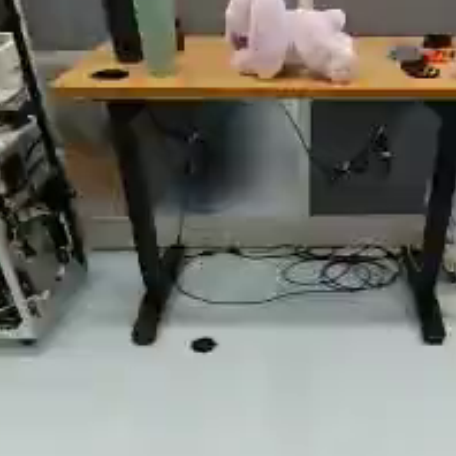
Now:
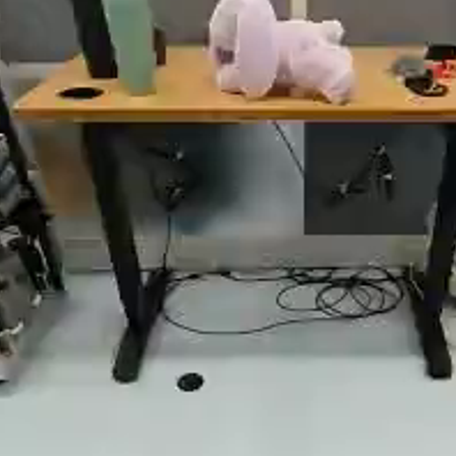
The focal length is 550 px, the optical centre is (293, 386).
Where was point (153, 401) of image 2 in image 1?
[168, 364]
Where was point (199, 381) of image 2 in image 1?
[211, 344]
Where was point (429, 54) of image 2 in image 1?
[425, 42]
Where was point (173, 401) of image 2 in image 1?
[187, 364]
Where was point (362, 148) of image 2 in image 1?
[363, 129]
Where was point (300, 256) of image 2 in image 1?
[305, 235]
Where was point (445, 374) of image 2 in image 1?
[439, 340]
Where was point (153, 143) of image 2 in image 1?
[171, 125]
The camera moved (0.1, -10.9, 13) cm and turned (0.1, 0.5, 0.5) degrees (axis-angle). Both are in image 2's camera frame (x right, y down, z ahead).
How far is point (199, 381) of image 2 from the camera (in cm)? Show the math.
Match in image 1: (211, 344)
Lens distortion: small
Without the rotation = (211, 344) rotated by (-0.1, -0.5, -0.5) degrees = (206, 346)
Shift in y = 346 - 381 = -35 px
Pixels from centre = 346 - 386 = -40 px
Depth = (focal length * move down - pixels from centre * move ahead) / shift = (550 * (-10.9) - (-40) * 13) / (-35) = (-5995 - (-520)) / (-35) = -5475 / (-35) = 156.4 cm
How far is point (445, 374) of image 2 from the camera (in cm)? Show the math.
Match in image 1: (439, 340)
Lens distortion: small
Without the rotation = (439, 340) rotated by (-0.1, -0.5, -0.5) degrees = (433, 340)
Shift in y = 340 - 374 = -34 px
Pixels from centre = 340 - 386 = -46 px
Depth = (focal length * move down - pixels from centre * move ahead) / shift = (550 * (-10.9) - (-46) * 13) / (-34) = (-5995 - (-598)) / (-34) = -5397 / (-34) = 158.7 cm
